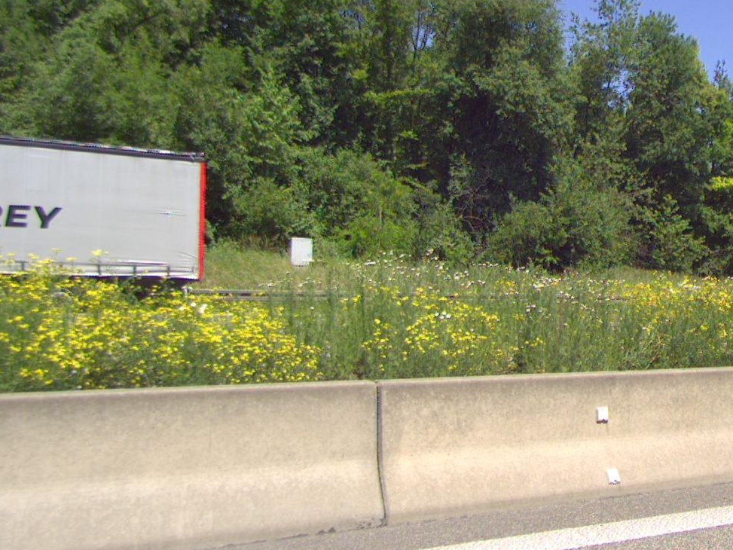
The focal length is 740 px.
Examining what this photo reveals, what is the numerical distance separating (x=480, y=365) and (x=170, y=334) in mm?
2213

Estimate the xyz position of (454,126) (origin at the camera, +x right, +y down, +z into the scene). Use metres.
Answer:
(5.14, -8.23, 42.76)

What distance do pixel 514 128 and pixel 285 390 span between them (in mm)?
35368

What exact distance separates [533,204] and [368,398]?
97.6 ft

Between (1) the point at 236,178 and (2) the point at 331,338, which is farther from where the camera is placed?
(1) the point at 236,178

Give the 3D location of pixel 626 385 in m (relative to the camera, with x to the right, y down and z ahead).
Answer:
(1.92, 0.79, 5.27)

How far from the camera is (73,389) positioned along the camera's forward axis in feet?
15.6

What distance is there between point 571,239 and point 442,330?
3136 centimetres

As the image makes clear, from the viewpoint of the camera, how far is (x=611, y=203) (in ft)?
137

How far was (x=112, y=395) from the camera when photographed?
4337mm

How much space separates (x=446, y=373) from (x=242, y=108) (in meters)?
29.2

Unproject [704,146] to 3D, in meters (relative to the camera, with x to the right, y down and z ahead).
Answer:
(21.06, -7.79, 43.66)

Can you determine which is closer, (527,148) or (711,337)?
(711,337)

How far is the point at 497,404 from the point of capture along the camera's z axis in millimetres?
4962

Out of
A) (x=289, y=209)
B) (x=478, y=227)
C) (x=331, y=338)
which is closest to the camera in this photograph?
(x=331, y=338)

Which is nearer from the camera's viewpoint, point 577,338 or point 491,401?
point 491,401

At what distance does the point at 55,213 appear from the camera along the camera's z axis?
1835 cm

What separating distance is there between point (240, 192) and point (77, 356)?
14.8m

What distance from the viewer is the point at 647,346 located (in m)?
6.00

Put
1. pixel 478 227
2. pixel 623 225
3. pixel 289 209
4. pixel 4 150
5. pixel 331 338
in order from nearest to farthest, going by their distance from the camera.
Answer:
1. pixel 331 338
2. pixel 4 150
3. pixel 289 209
4. pixel 478 227
5. pixel 623 225

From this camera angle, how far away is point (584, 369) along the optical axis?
5.24 m

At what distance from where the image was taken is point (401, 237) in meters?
32.7

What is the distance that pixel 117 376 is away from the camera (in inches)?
198
